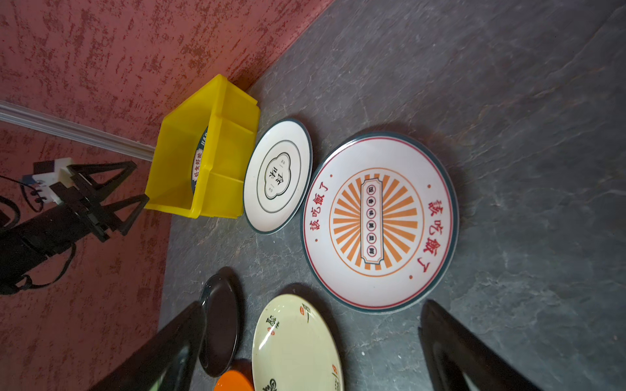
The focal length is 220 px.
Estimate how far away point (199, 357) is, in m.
0.401
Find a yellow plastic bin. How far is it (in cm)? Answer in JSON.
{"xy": [220, 110], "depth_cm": 38.5}
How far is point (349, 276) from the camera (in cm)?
24.9
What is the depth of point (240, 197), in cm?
42.3
